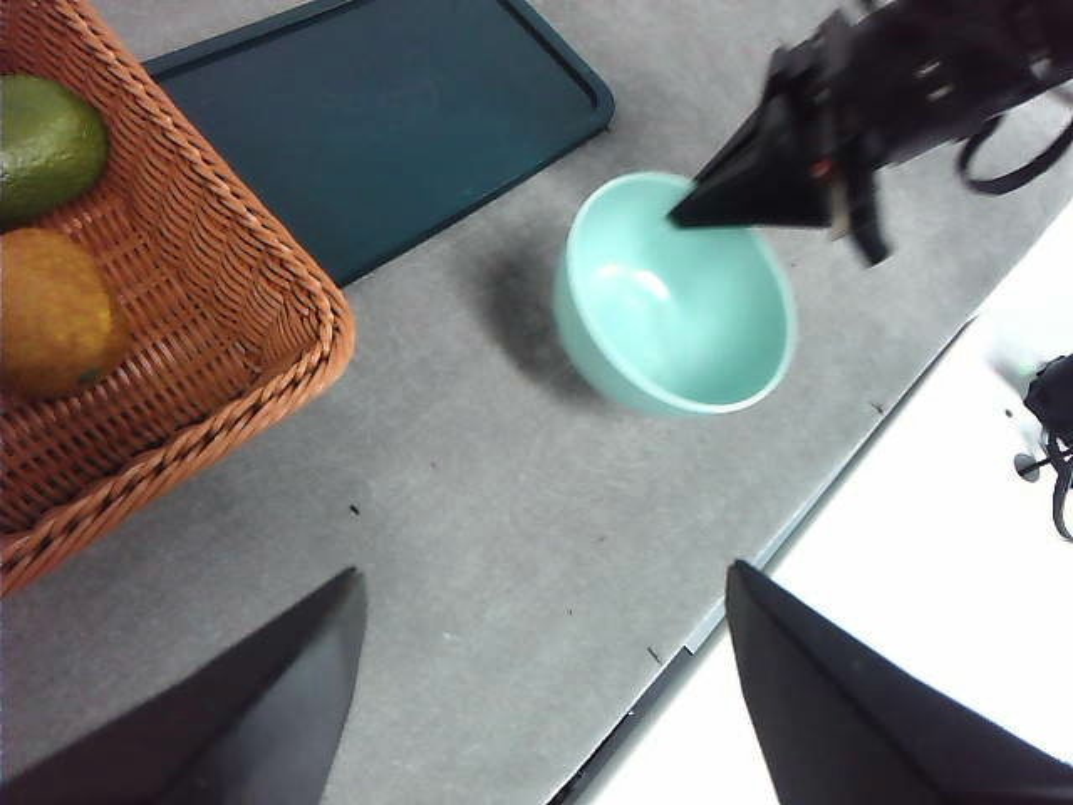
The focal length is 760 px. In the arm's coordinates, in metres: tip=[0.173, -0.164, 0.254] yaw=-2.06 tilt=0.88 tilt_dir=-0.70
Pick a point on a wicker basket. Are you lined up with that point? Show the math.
Wicker basket: pixel (203, 386)
Going straight down, the gripper lands at: (419, 732)
Error right in the picture ≈ -0.110 m
Error up in the picture ≈ 0.142 m
Picture right, in the arm's axes = (cos(yaw), sin(yaw)) = (cos(-2.06), sin(-2.06)) = (-0.470, -0.883)
Picture up, in the arm's axes = (-sin(yaw), cos(yaw)) = (0.883, -0.470)
Move = error right · picture right + error up · picture up = -0.110 · (-0.470, -0.883) + 0.142 · (0.883, -0.470) = (0.177, 0.030) m
Goal = tip + move = (0.173, -0.164) + (0.177, 0.030) = (0.350, -0.134) m
Length of the move = √(0.177² + 0.030²) = 0.180 m
Lined up (within 0.02 m)? 0.180 ≥ 0.02, so no
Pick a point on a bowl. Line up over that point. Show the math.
Bowl: pixel (674, 294)
Going straight down, the gripper lands at: (419, 732)
Error right in the picture ≈ 0.123 m
Error up in the picture ≈ 0.226 m
Picture right, in the arm's axes = (cos(yaw), sin(yaw)) = (cos(-2.06), sin(-2.06)) = (-0.470, -0.883)
Picture up, in the arm's axes = (-sin(yaw), cos(yaw)) = (0.883, -0.470)
Move = error right · picture right + error up · picture up = 0.123 · (-0.470, -0.883) + 0.226 · (0.883, -0.470) = (0.142, -0.215) m
Goal = tip + move = (0.173, -0.164) + (0.142, -0.215) = (0.315, -0.379) m
Length of the move = √(0.142² + (-0.215)²) = 0.258 m
Lined up to begin with (within 0.02 m)? 0.258 ≥ 0.02, so no
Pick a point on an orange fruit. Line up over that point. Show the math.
Orange fruit: pixel (51, 309)
Going straight down, the gripper lands at: (419, 732)
Error right in the picture ≈ -0.158 m
Error up in the picture ≈ 0.141 m
Picture right, in the arm's axes = (cos(yaw), sin(yaw)) = (cos(-2.06), sin(-2.06)) = (-0.470, -0.883)
Picture up, in the arm's axes = (-sin(yaw), cos(yaw)) = (0.883, -0.470)
Move = error right · picture right + error up · picture up = -0.158 · (-0.470, -0.883) + 0.141 · (0.883, -0.470) = (0.199, 0.073) m
Goal = tip + move = (0.173, -0.164) + (0.199, 0.073) = (0.372, -0.091) m
Length of the move = √(0.199² + 0.073²) = 0.212 m
Lined up to begin with (within 0.02 m)? 0.212 ≥ 0.02, so no
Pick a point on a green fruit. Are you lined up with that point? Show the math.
Green fruit: pixel (42, 141)
Going straight down, the gripper lands at: (419, 732)
Error right in the picture ≈ -0.180 m
Error up in the picture ≈ 0.218 m
Picture right, in the arm's axes = (cos(yaw), sin(yaw)) = (cos(-2.06), sin(-2.06)) = (-0.470, -0.883)
Picture up, in the arm's axes = (-sin(yaw), cos(yaw)) = (0.883, -0.470)
Move = error right · picture right + error up · picture up = -0.180 · (-0.470, -0.883) + 0.218 · (0.883, -0.470) = (0.277, 0.056) m
Goal = tip + move = (0.173, -0.164) + (0.277, 0.056) = (0.450, -0.108) m
Length of the move = √(0.277² + 0.056²) = 0.283 m
Lined up (within 0.02 m)? 0.283 ≥ 0.02, so no
